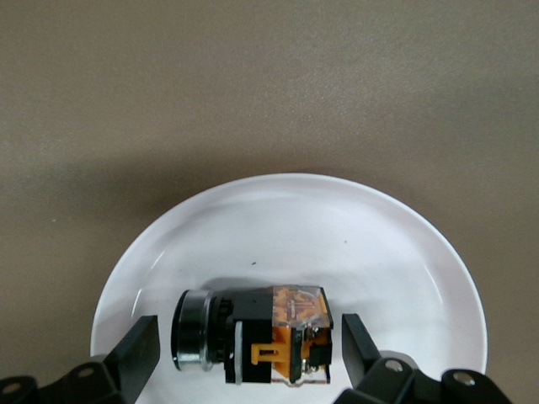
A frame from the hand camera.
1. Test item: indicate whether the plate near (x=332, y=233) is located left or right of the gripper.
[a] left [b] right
[b]
